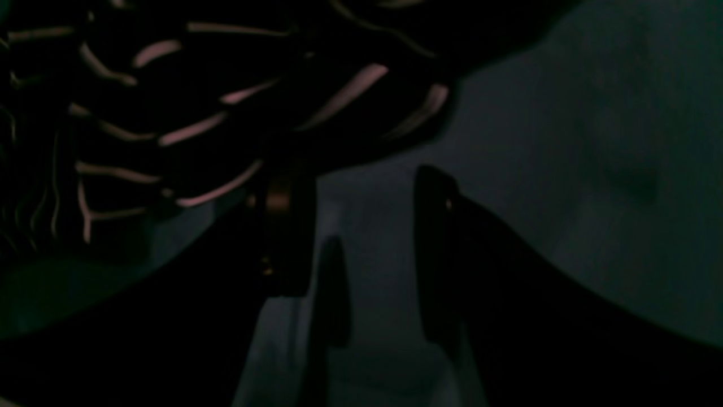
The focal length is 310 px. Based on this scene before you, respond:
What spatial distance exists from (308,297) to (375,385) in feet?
0.163

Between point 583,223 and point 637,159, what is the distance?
31mm

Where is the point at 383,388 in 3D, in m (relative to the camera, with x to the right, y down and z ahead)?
(0.009, 0.082, 0.138)

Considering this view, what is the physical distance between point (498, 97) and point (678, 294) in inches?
3.80

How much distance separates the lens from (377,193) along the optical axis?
0.143 meters

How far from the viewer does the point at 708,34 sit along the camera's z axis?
0.364 ft

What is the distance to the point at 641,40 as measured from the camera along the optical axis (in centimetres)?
11.6

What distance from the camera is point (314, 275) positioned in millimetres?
150

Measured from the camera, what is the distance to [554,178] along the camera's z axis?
0.402ft

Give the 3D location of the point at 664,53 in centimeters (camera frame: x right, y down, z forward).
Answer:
(11.4, -5.7, 11.4)

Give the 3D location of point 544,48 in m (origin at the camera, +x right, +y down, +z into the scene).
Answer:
(0.075, -0.064, 0.126)

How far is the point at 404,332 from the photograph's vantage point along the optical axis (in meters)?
0.136

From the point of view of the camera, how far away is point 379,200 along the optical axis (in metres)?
0.143

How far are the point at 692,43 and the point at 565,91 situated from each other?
45 mm

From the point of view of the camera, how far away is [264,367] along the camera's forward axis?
15.5cm

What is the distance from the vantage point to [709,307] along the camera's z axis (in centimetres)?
10.4

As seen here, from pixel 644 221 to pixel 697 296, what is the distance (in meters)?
0.030

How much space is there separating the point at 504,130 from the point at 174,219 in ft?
0.582

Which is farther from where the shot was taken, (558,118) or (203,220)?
(203,220)

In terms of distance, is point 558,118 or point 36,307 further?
point 36,307

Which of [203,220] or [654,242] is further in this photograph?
[203,220]
